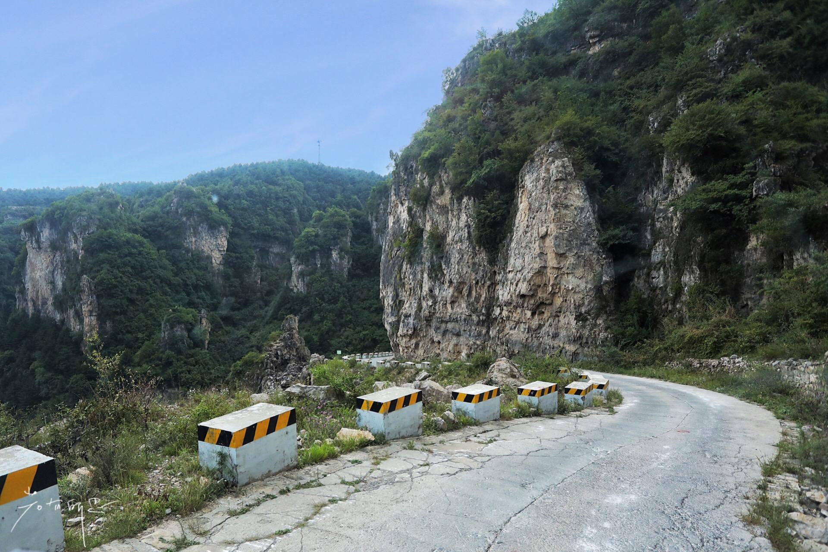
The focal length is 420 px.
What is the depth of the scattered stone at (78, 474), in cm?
430.9
